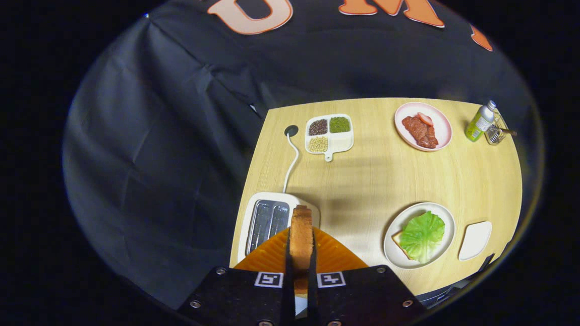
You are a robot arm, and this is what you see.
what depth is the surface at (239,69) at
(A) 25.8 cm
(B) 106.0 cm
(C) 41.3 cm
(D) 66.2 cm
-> (D) 66.2 cm
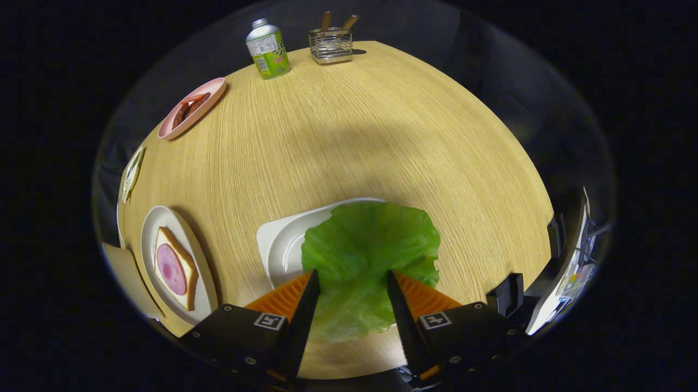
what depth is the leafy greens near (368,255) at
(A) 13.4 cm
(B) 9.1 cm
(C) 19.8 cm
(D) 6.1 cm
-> (A) 13.4 cm
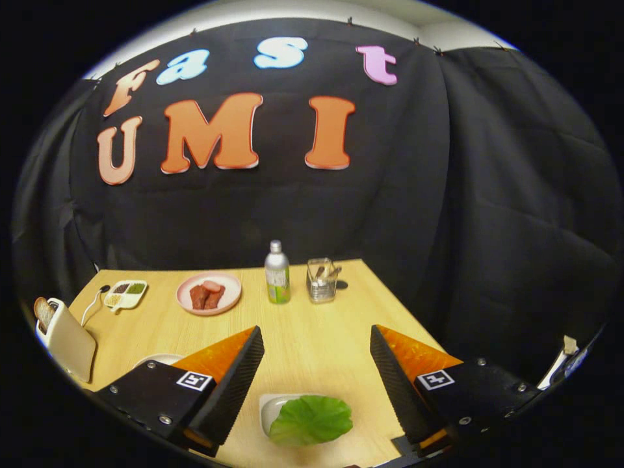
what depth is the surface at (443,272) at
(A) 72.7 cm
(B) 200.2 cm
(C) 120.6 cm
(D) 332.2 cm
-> (A) 72.7 cm
